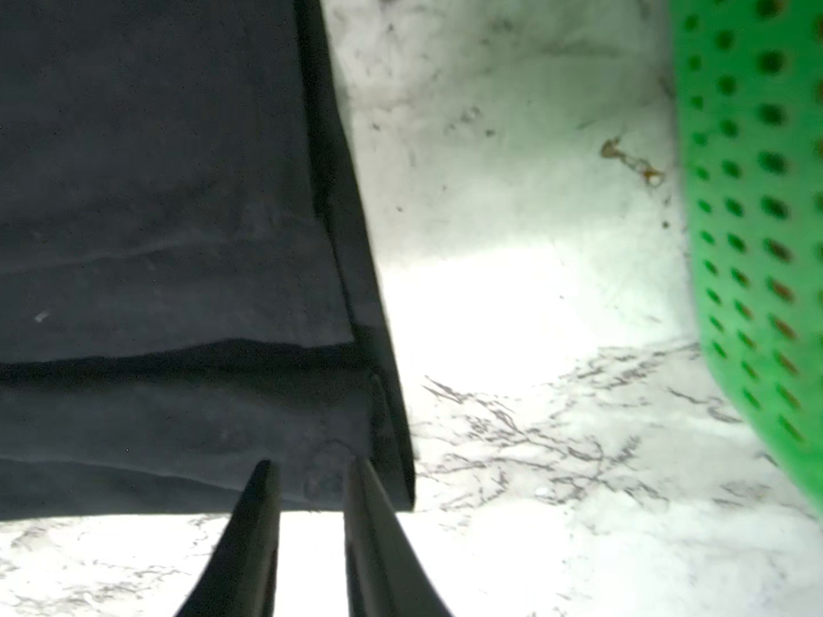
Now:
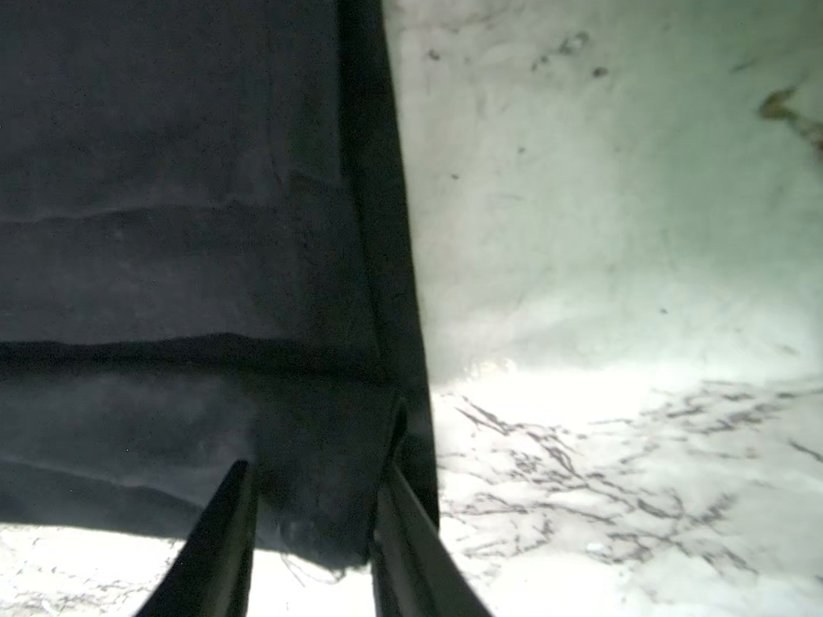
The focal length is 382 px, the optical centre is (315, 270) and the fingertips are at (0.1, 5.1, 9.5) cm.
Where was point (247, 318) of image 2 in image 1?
[253, 326]
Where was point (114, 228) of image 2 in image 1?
[148, 263]
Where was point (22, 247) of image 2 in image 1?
[74, 282]
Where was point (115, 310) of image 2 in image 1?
[149, 327]
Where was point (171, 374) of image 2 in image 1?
[195, 378]
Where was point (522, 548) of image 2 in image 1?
[486, 498]
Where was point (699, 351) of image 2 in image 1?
[591, 325]
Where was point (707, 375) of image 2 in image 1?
[600, 343]
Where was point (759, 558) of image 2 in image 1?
[667, 487]
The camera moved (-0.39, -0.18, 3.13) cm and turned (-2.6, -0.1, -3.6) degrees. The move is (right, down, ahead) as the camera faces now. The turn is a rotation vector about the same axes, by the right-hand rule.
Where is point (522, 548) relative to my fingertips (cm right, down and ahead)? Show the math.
Match in image 1: (486, 498)
Lens distortion: small
Without the rotation = (486, 498) rotated by (2.6, 0.1, 3.6) degrees = (469, 485)
Shift in y = 485 − 548 = -63 px
Pixels from centre = 485 − 270 = 215 px
Depth = (focal length × move down − pixels from centre × move ahead) / shift = (382 × (-0.18) − 215 × 3.13) / (-63) = (-68.76 − 672.95) / (-63) = -741.71 / (-63) = 11.8 cm
Right of the camera ≈ 6.4 cm
Down from the camera ≈ 8.0 cm
From the fingertips = (right, down, depth) − fingertips = (6.4, 8.0, 11.8) − (0.1, 5.1, 9.5) = (6.3, 2.9, 2.3) cm
Between the fingers? no
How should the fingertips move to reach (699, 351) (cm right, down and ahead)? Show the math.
Match in image 1: (591, 325)
Lens distortion: small
Without the rotation = (591, 325) rotated by (2.6, 0.1, 3.6) degrees = (587, 325)
Shift in x = 587 − 699 = -112 px
Pixels from centre = 587 − 315 = 272 px
Depth = (focal length × move right − pixels from centre × move ahead) / shift = (382 × (-0.39) − 272 × 3.13) / (-112) = (-148.98 − 851.36) / (-112) = -1000.34 / (-112) = 8.9 cm
Right of the camera = (x − centre x) × depth / focal length = (699 − 315) × 8.9 / 382 = 8.9 cm
Down from the camera = (y − centre y) × depth / focal length = (351 − 270) × 8.9 / 382 = 1.9 cm
From the fingertips = (right, down, depth) − fingertips = (8.9, 1.9, 8.9) − (0.1, 5.1, 9.5) = (8.8, -3.2, -0.6) cm
Between the fingers? no
